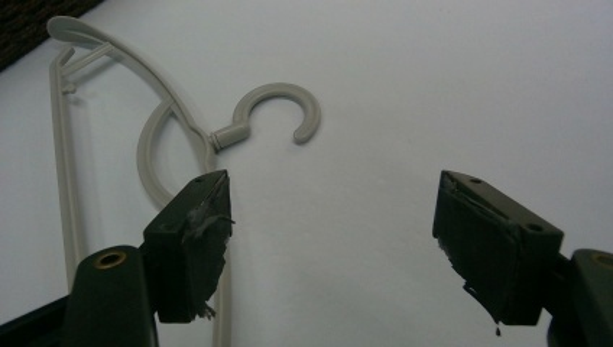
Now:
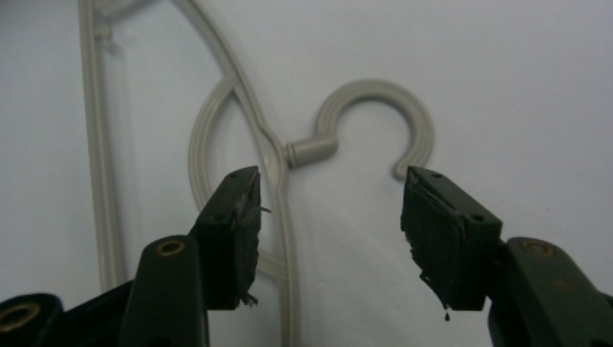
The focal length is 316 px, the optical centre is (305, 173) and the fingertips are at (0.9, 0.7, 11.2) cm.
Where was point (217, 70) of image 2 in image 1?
[157, 98]
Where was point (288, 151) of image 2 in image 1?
[212, 137]
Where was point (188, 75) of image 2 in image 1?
[136, 107]
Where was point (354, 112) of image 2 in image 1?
[263, 106]
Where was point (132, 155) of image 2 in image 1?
[93, 170]
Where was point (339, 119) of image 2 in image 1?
[250, 112]
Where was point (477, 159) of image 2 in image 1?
[355, 123]
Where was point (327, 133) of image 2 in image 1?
[241, 121]
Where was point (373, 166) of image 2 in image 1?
[279, 140]
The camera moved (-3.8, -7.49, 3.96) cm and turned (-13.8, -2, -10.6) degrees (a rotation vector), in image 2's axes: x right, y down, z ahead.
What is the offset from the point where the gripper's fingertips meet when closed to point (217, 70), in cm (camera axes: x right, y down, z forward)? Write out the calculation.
In image 1: (157, 98)
Lens distortion: small
With the camera's turn undone = (157, 98) rotated by (13.8, 2, 10.6) degrees = (181, -15)
Parallax in y = -15 - 70 = -85 px
Pixels from centre = -15 - 173 = -188 px
Depth = (focal length * move down - pixels from centre * move ahead) / parallax = (316 * (-7.49) - (-188) * 3.96) / (-85) = (-2366.84 - (-744.48)) / (-85) = -1622.36 / (-85) = 19.1 cm
Right of the camera = (x - centre x) * depth / focal length = (217 - 305) * 19.1 / 316 = -5.3 cm
Down from the camera = (y - centre y) * depth / focal length = (70 - 173) * 19.1 / 316 = -6.2 cm
From the fingertips = (right, down, depth) - fingertips = (-5.3, -6.2, 19.1) - (0.9, 0.7, 11.2) = (-6.2, -6.9, 7.9) cm
Between the fingers? no
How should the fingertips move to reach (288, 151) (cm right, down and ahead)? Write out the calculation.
In image 1: (212, 137)
Lens distortion: small
With the camera's turn undone = (212, 137) rotated by (13.8, 2, 10.6) degrees = (234, 40)
Parallax in y = 40 - 151 = -111 px
Pixels from centre = 40 - 173 = -133 px
Depth = (focal length * move down - pixels from centre * move ahead) / parallax = (316 * (-7.49) - (-133) * 3.96) / (-111) = (-2366.84 - (-526.68)) / (-111) = -1840.16 / (-111) = 16.6 cm
Right of the camera = (x - centre x) * depth / focal length = (288 - 305) * 16.6 / 316 = -0.9 cm
Down from the camera = (y - centre y) * depth / focal length = (151 - 173) * 16.6 / 316 = -1.2 cm
From the fingertips = (right, down, depth) - fingertips = (-0.9, -1.2, 16.6) - (0.9, 0.7, 11.2) = (-1.8, -1.9, 5.4) cm
Between the fingers? no
